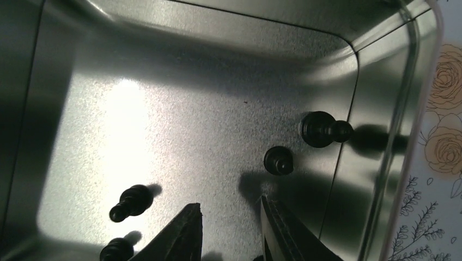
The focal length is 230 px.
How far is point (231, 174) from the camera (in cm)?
13.1
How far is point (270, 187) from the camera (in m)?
0.131
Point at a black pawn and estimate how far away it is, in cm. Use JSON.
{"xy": [135, 201], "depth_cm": 12.1}
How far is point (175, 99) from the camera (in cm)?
13.1
